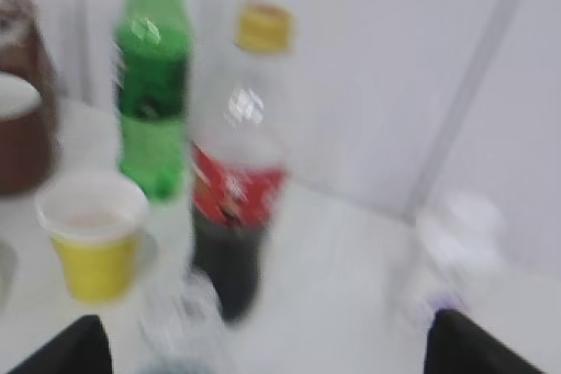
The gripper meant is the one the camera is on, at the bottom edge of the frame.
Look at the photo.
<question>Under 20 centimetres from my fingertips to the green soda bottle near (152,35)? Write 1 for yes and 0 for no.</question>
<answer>0</answer>
